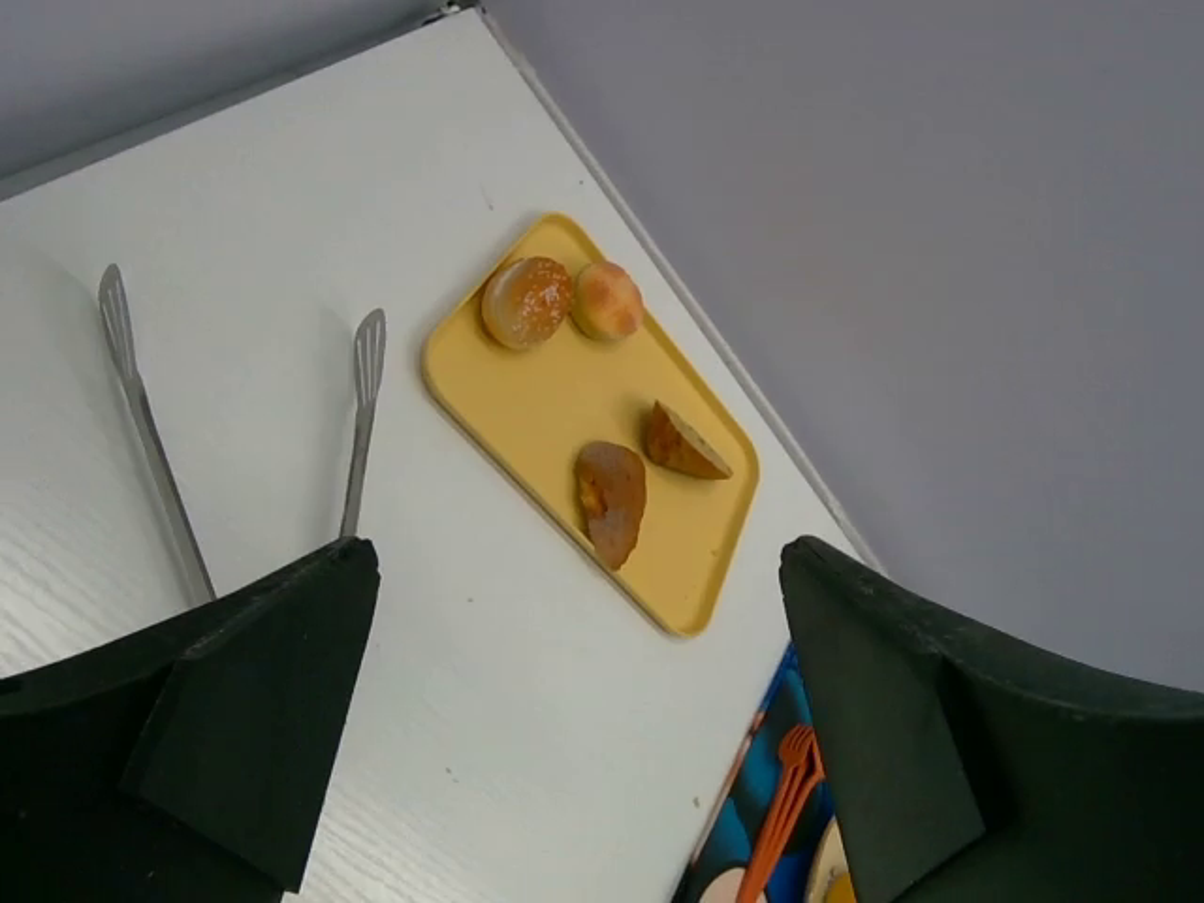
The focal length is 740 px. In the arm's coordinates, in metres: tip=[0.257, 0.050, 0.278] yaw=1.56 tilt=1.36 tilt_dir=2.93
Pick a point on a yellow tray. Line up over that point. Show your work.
Yellow tray: pixel (529, 405)
Where the gripper would land: (194, 663)
Gap right in the picture ≈ 0.181 m
Gap up in the picture ≈ 0.192 m
Picture right, in the arm's axes = (cos(yaw), sin(yaw)) = (cos(1.56), sin(1.56)) = (0.011, 1.000)
Picture up, in the arm's axes = (-sin(yaw), cos(yaw)) = (-1.000, 0.011)
Move = gap right * picture right + gap up * picture up = 0.181 * (0.011, 1.000) + 0.192 * (-1.000, 0.011) = (-0.190, 0.183) m
New position = tip + move = (0.257, 0.050) + (-0.190, 0.183) = (0.067, 0.233) m
Distance to move = sqrt((-0.190)^2 + 0.183^2) = 0.264 m
Lined up before the move (within 0.02 m)? 0.264 >= 0.02, so no
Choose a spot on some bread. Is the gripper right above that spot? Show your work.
Bread: pixel (529, 292)
Where the gripper would land: (194, 663)
Gap right in the picture ≈ 0.147 m
Gap up in the picture ≈ 0.250 m
Picture right, in the arm's axes = (cos(yaw), sin(yaw)) = (cos(1.56), sin(1.56)) = (0.011, 1.000)
Picture up, in the arm's axes = (-sin(yaw), cos(yaw)) = (-1.000, 0.011)
Move = gap right * picture right + gap up * picture up = 0.147 * (0.011, 1.000) + 0.250 * (-1.000, 0.011) = (-0.248, 0.150) m
New position = tip + move = (0.257, 0.050) + (-0.248, 0.150) = (0.009, 0.200) m
Distance to move = sqrt((-0.248)^2 + 0.150^2) = 0.290 m
Lined up (within 0.02 m)? 0.290 >= 0.02, so no
